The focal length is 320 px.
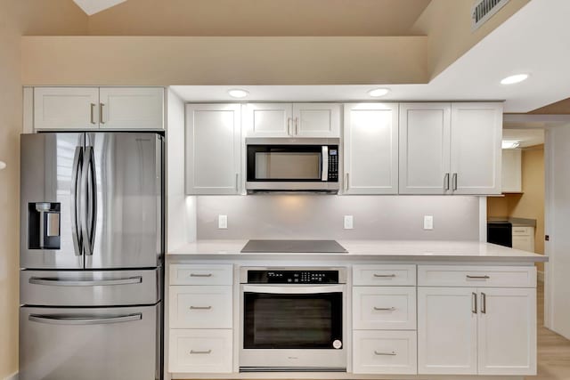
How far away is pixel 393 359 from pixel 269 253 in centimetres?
113

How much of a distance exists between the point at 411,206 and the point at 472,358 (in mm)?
1223

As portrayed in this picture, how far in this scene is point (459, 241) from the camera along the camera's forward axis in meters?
2.85

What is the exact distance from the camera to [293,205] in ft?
9.56

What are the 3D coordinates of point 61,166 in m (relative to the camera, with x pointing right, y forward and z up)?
(-1.45, 2.09, 0.15)

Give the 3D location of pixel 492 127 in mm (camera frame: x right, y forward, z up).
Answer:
(1624, 2516, 487)

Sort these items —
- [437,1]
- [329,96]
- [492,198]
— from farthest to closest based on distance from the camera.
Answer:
[492,198]
[329,96]
[437,1]

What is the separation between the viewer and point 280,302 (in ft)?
7.37

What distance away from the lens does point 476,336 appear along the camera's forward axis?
220 centimetres

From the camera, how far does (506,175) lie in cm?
529

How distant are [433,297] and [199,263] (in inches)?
64.1

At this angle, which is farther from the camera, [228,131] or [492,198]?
[492,198]

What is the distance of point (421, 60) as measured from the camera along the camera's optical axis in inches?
85.1

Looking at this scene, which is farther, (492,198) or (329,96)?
(492,198)

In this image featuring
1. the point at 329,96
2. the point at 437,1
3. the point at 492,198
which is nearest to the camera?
the point at 437,1

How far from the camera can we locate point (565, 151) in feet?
10.2

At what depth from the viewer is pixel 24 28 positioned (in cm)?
216

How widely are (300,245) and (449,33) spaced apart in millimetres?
1744

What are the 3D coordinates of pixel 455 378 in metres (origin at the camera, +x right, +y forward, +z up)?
(1.19, 2.24, -1.31)

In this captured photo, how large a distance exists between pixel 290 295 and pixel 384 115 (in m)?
1.55

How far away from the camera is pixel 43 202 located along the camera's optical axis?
2092 mm

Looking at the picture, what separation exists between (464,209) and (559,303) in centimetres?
146

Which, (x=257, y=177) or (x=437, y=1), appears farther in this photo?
(x=257, y=177)
